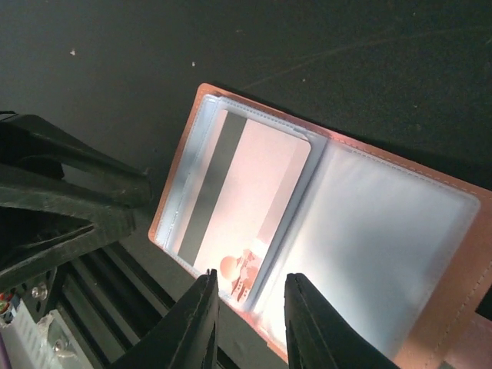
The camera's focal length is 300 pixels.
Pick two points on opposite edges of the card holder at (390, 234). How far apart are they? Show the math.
True span ≈ 15.7 cm
Edge pixels: (164, 189), (474, 308)
Span in the image = √((474 - 164)² + (308 - 189)²) = 332 px
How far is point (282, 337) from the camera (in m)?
0.137
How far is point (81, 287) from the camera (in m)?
0.248
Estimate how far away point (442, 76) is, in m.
0.114
